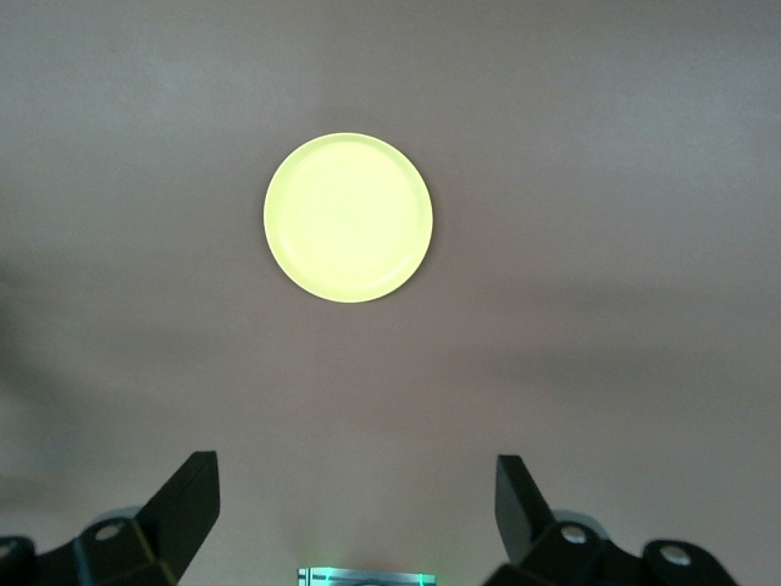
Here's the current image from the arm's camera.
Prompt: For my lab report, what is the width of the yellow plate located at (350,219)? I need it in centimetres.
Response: 18.5 centimetres, roughly.

